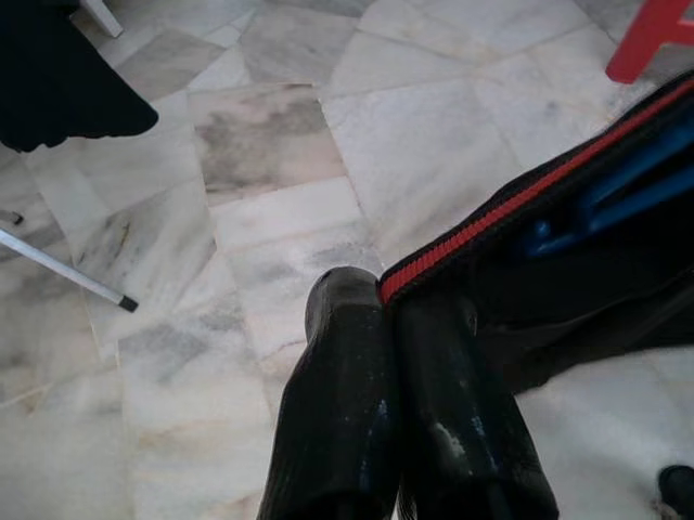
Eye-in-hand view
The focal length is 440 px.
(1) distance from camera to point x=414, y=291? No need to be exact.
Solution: 74 millimeters
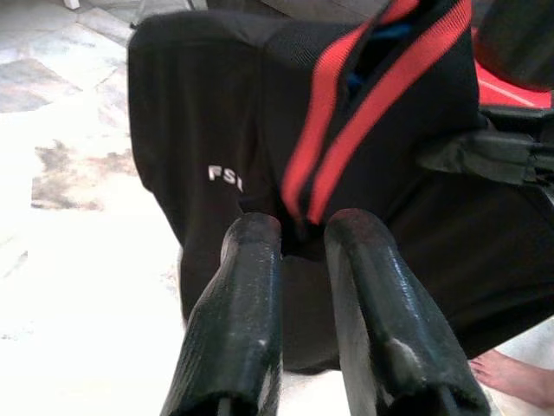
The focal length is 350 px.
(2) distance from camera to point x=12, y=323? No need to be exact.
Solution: 713 millimeters
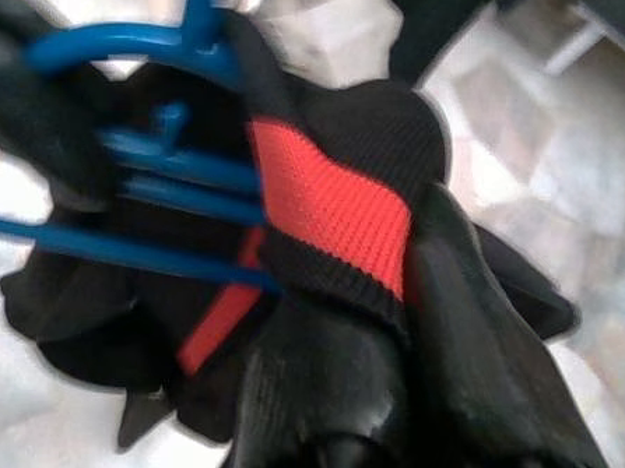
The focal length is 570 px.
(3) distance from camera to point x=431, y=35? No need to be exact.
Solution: 913 millimeters
